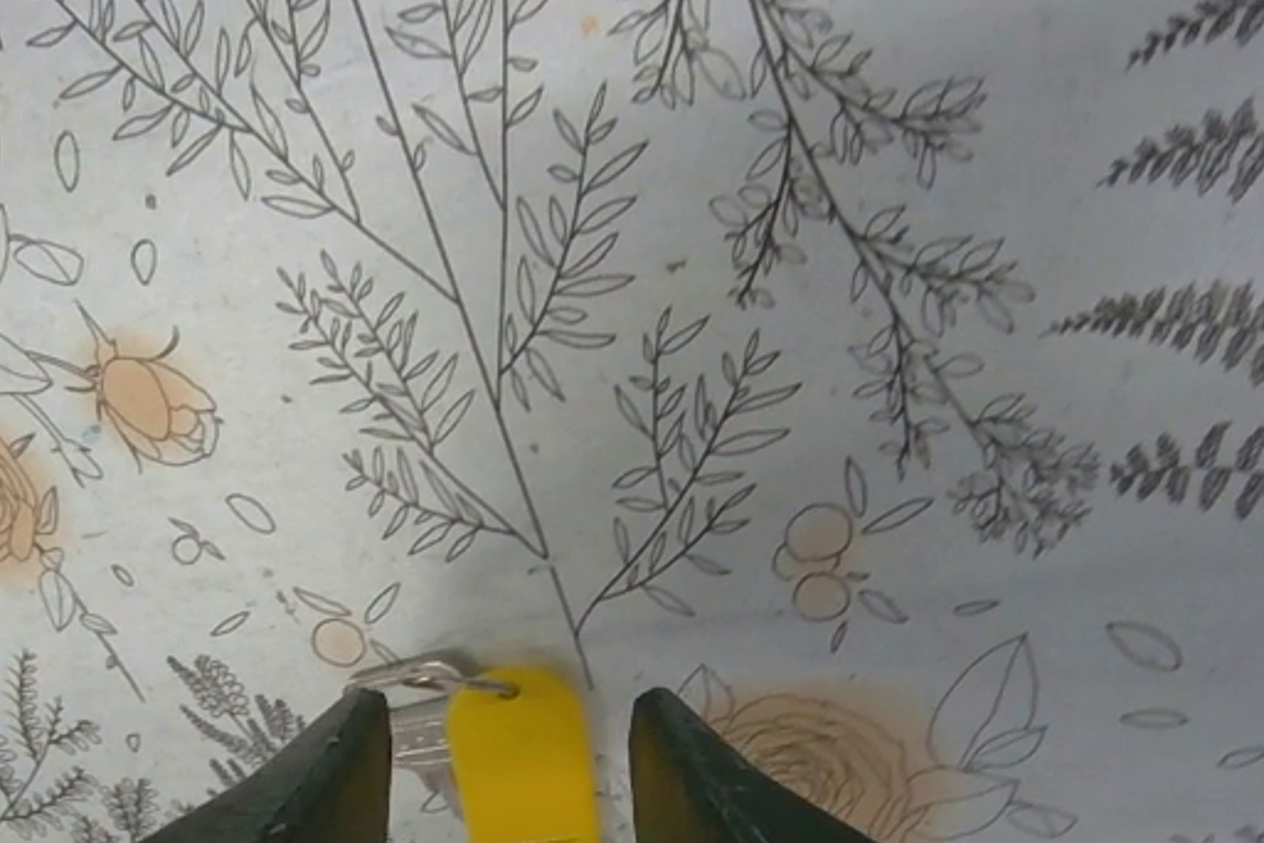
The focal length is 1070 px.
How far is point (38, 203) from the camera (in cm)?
14.5
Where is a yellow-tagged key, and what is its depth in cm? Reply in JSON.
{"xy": [513, 733], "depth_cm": 16.8}
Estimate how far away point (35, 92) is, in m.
0.14
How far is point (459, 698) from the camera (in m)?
0.17
